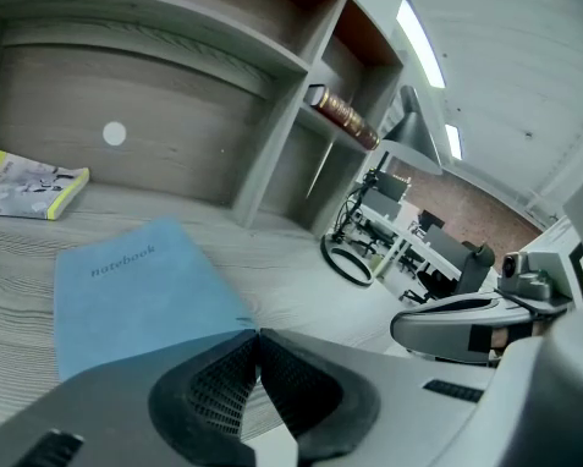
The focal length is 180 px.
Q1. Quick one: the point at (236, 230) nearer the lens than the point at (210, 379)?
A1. no

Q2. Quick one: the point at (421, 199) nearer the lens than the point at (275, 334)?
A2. no

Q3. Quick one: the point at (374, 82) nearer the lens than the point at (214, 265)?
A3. no

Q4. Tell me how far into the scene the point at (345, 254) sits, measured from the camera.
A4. around 52.7 centimetres

